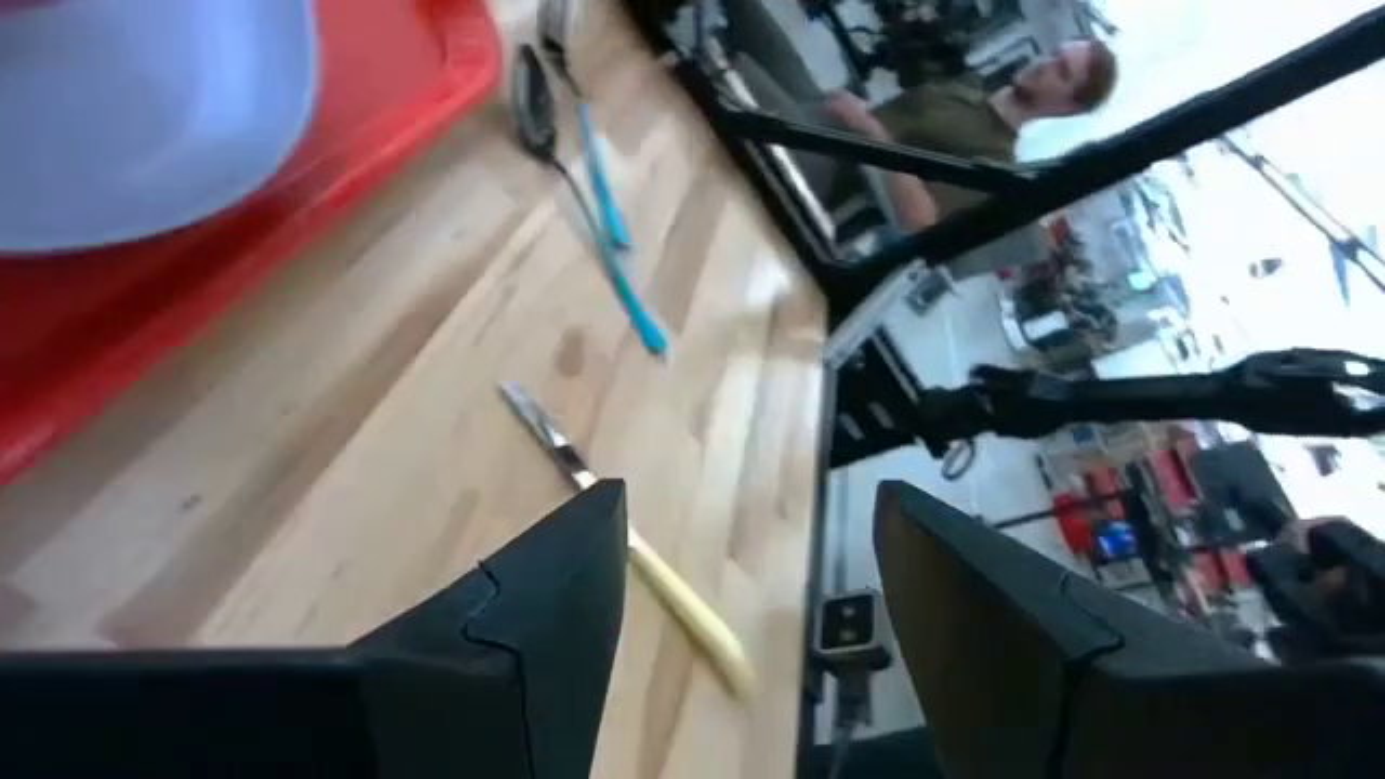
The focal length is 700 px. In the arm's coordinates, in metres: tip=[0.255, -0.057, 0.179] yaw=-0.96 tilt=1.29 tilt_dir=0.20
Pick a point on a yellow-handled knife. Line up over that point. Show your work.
Yellow-handled knife: at (715, 637)
Spot straight below the gripper: (200, 729)
Offset right in the picture ≈ 0.225 m
Offset up in the picture ≈ 0.099 m
Picture right, in the arm's axes = (cos(yaw), sin(yaw)) = (cos(-0.96), sin(-0.96)) = (0.574, -0.819)
Picture up, in the arm's axes = (-sin(yaw), cos(yaw)) = (0.819, 0.574)
Move = offset right · picture right + offset up · picture up = 0.225 · (0.574, -0.819) + 0.099 · (0.819, 0.574) = (0.210, -0.127) m
Goal = tip + move = (0.255, -0.057) + (0.210, -0.127) = (0.465, -0.184) m
Distance to move = √(0.210² + (-0.127)²) = 0.245 m
Lined up already (within 0.02 m)? 0.245 ≥ 0.02, so no
